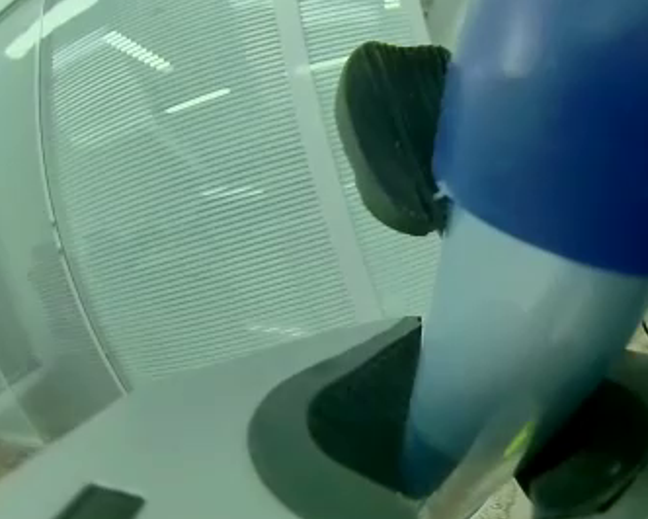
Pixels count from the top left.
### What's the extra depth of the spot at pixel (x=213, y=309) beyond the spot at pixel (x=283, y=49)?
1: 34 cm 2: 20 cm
1

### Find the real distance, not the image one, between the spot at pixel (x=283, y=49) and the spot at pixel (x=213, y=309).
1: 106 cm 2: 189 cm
1

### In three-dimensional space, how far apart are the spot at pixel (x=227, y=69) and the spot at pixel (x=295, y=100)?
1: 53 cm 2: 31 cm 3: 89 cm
2

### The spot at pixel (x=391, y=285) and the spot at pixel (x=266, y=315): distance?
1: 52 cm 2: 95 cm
1

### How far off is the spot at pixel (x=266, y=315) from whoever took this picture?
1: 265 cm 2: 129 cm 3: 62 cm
2

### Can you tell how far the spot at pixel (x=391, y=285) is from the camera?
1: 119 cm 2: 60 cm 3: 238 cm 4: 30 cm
1

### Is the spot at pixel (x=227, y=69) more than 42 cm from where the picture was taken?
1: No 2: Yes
2

